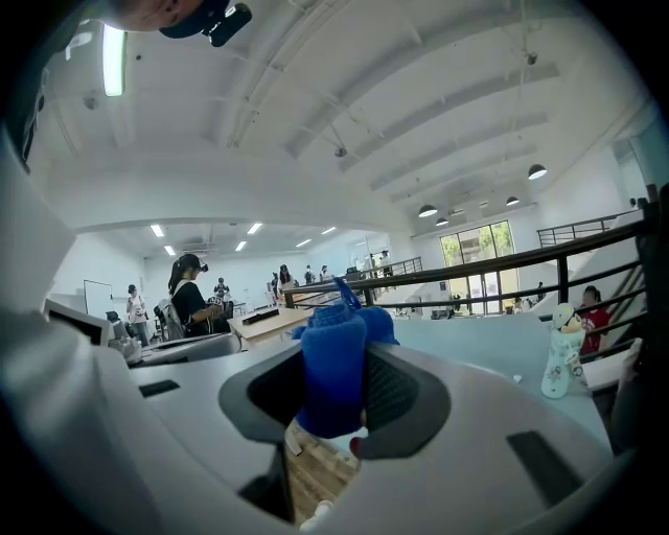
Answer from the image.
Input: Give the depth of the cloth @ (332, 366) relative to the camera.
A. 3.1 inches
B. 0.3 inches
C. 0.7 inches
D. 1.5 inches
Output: A. 3.1 inches
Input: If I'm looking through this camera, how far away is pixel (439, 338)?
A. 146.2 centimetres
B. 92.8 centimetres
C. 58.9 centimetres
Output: C. 58.9 centimetres
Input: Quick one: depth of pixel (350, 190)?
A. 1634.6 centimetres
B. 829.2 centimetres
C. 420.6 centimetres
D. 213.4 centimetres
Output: C. 420.6 centimetres
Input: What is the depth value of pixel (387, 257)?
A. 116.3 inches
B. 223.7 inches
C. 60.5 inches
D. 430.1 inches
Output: B. 223.7 inches
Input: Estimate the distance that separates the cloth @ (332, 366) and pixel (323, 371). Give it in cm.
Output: 0.7 centimetres
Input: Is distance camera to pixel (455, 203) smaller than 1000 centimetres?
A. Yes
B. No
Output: A. Yes
